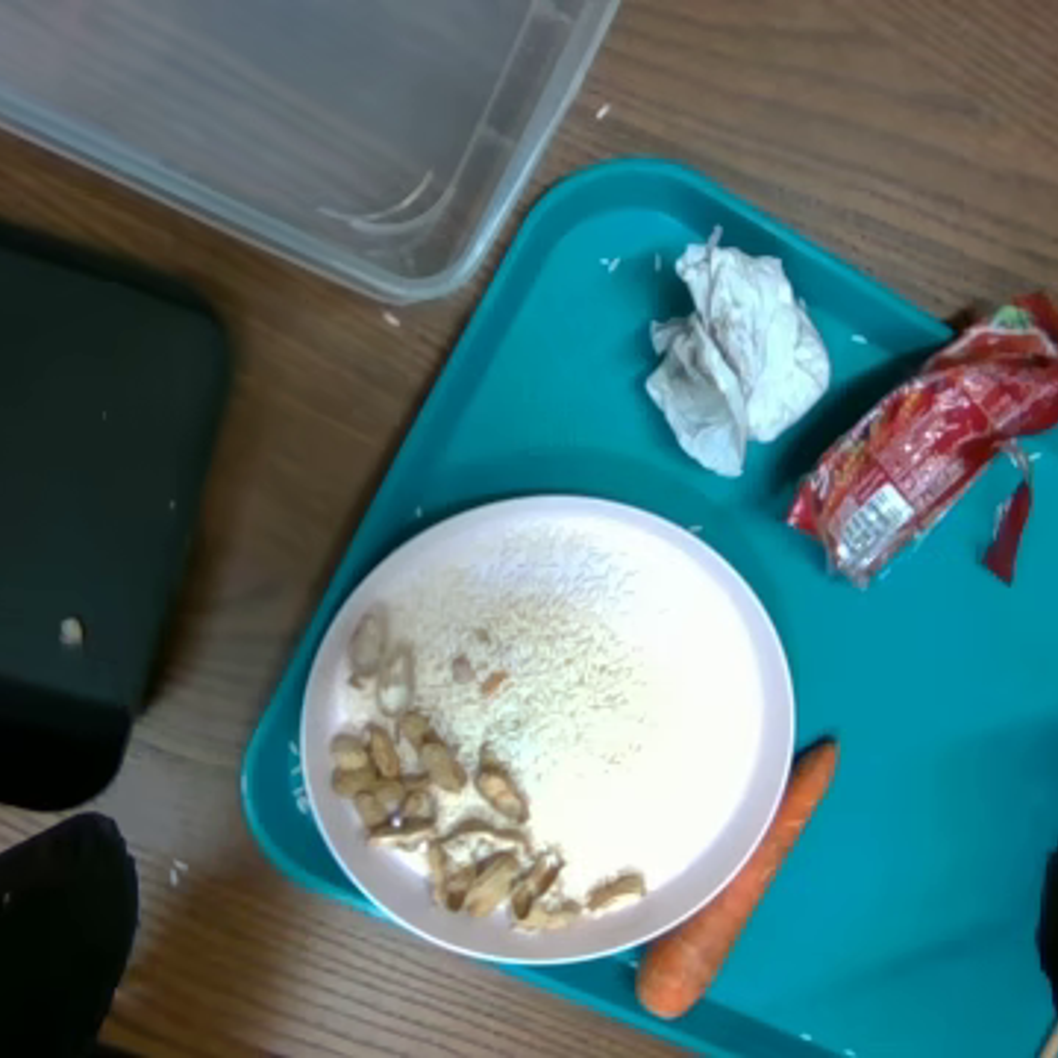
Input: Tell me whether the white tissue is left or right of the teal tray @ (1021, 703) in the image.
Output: left
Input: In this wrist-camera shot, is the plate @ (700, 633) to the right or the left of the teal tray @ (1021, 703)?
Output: left
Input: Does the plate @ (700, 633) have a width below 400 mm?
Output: yes
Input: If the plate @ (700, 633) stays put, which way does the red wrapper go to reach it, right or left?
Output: left
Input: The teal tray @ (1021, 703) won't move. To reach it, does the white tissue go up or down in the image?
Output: down
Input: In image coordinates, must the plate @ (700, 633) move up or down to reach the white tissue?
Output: up
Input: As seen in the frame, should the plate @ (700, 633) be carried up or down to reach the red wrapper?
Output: up
